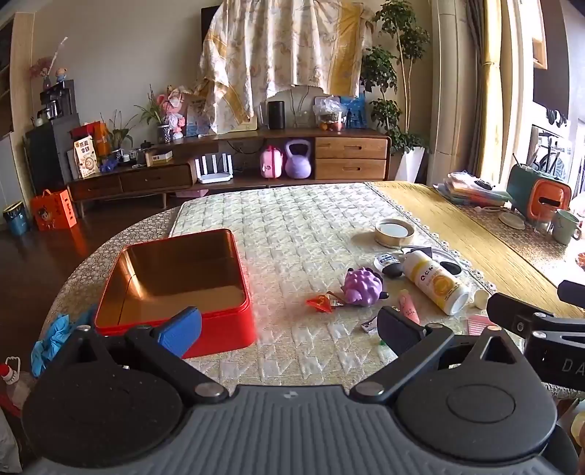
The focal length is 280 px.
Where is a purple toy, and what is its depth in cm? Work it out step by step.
Location: (362, 287)
Edge pixels: (343, 293), (381, 278)
Size in pixels = √((381 − 343)² + (293 − 278)²) = 41 px
Real size ≈ 5.1 cm
Depth = focal length × real size / size in pixels = 280 × 5.1 / 41 = 34.8 cm
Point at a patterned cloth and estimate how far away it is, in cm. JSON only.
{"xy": [263, 48], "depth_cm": 150.0}
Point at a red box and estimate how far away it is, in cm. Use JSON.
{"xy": [155, 279], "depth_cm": 39.4}
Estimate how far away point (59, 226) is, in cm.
166.1
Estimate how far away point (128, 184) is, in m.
1.714
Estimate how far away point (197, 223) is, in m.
0.566
